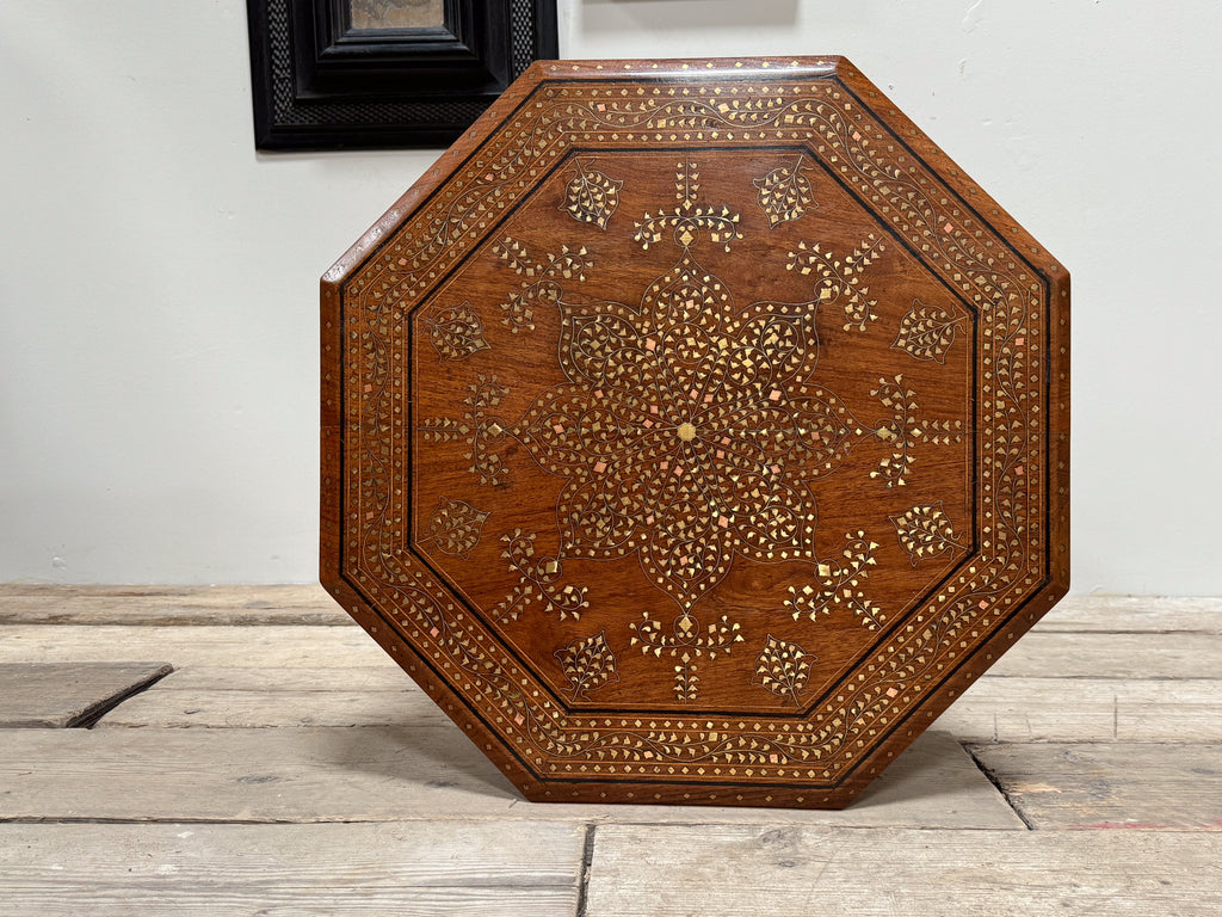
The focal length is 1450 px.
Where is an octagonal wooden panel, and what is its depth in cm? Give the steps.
Location: (695, 430)
Opposite edges: (327, 492), (1067, 375)
Apparent size = sqrt((1067 - 327)^2 + (492 - 375)^2) = 749 px
Real size ≈ 46.0 cm
Distance from the camera = focal length * real size / apparent size = 1450 * 46.0 / 749 = 89.1 cm
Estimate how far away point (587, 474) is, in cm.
89.5
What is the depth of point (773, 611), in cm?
89.1
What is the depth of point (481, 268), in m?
0.897
